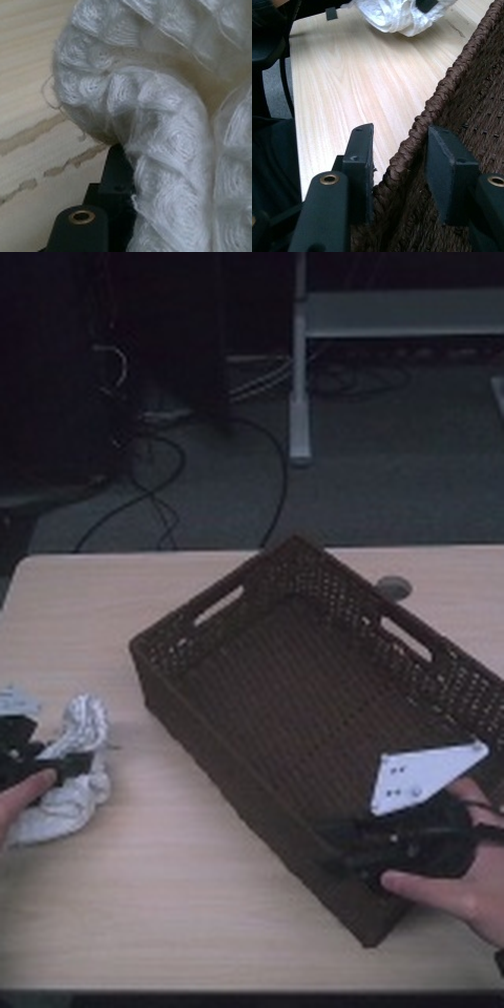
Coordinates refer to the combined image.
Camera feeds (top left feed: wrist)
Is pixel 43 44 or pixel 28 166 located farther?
pixel 43 44

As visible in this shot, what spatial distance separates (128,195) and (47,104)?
10.6 centimetres

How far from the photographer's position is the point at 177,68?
0.268ft

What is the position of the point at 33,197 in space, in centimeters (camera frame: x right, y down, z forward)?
(-4.2, 3.2, 14.6)

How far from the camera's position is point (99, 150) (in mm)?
160

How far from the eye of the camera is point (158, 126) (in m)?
0.077

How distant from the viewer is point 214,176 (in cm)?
7.3

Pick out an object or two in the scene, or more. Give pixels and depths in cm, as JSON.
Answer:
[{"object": "cloth", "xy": [197, 116], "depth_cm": 7.7}]

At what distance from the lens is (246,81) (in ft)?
0.233

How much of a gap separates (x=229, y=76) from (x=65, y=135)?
105mm

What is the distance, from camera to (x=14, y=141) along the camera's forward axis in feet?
0.520

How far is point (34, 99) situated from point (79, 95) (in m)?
0.093

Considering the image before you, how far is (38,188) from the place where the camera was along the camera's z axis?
14.8cm

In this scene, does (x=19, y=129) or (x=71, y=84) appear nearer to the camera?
(x=71, y=84)

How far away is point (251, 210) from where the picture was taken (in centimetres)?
6.3

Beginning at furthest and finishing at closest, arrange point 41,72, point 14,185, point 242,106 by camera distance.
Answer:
1. point 41,72
2. point 14,185
3. point 242,106

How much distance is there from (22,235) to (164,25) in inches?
4.23

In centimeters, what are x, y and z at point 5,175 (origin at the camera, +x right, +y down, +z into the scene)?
(-5.6, 2.3, 15.0)
